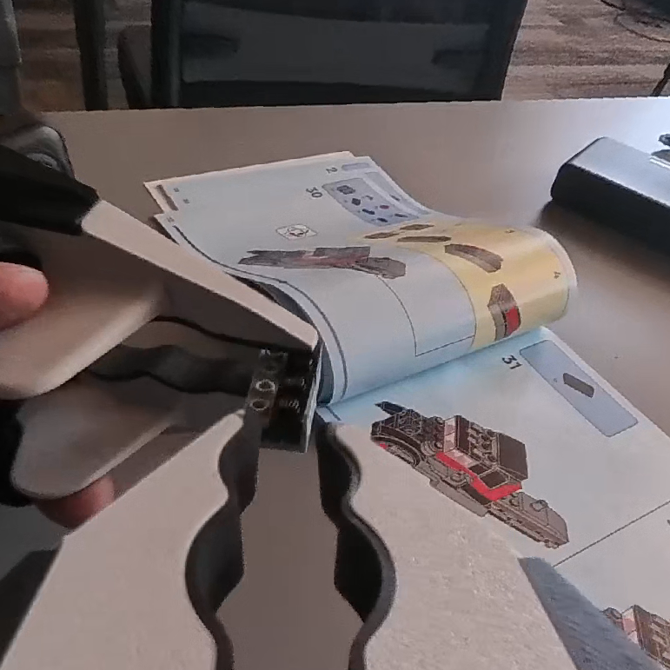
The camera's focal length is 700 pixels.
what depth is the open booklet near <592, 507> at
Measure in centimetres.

It's 25.5 centimetres away.

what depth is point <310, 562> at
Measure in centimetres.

It's 21.8 centimetres away.

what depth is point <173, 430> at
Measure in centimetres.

It's 19.5 centimetres away.

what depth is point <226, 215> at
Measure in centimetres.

It's 36.9 centimetres away.

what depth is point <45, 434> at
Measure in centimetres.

It's 18.2 centimetres away.

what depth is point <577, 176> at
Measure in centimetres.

It's 41.9 centimetres away.

